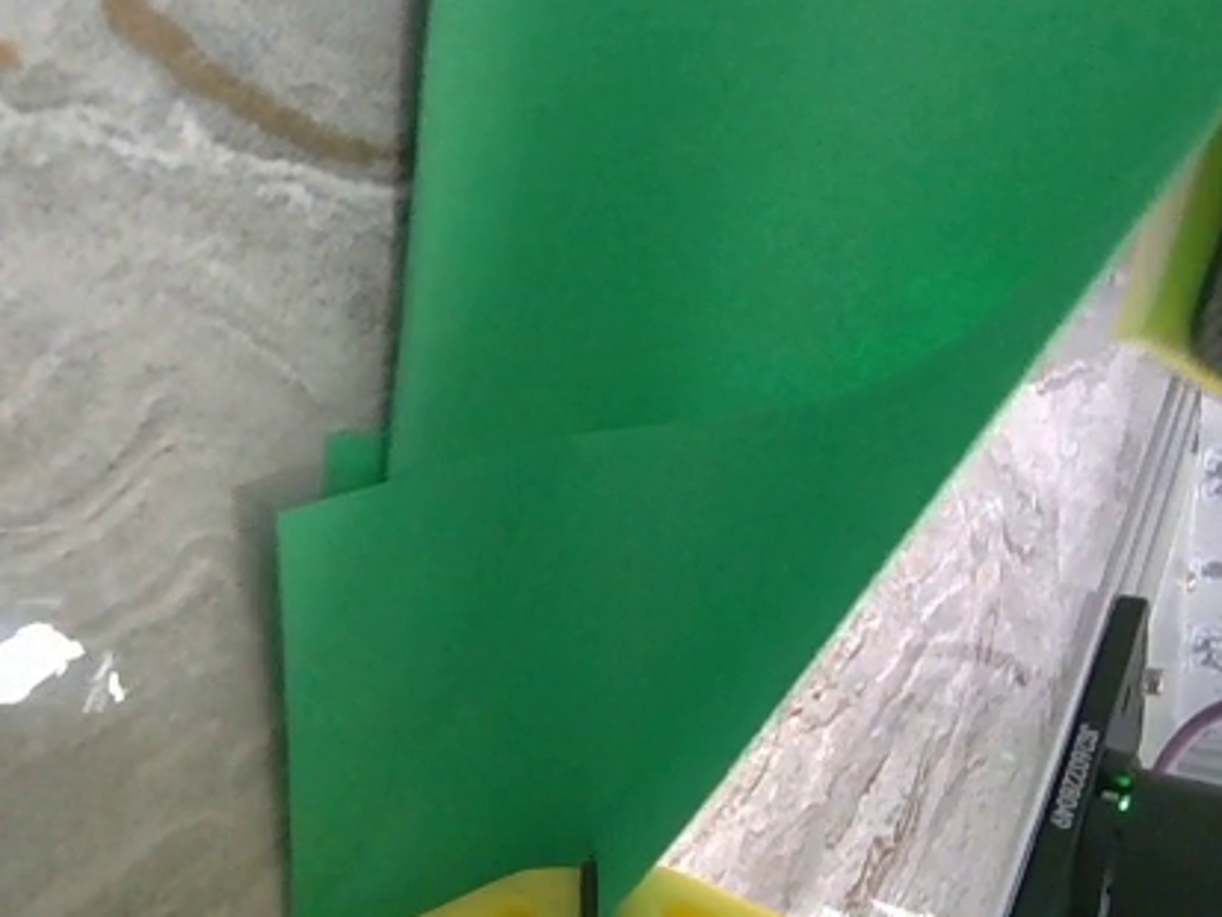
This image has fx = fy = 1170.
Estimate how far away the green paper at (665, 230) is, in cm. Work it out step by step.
Physical size: about 4.4 cm
Opposite edges: (429, 52), (960, 453)
Apparent size = sqrt((960 - 429)^2 + (453 - 52)^2) = 665 px
Distance = focal length * physical size / apparent size = 1170 * 4.4 / 665 = 7.7 cm
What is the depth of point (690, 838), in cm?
13.2
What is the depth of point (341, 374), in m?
0.077
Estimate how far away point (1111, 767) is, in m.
0.353
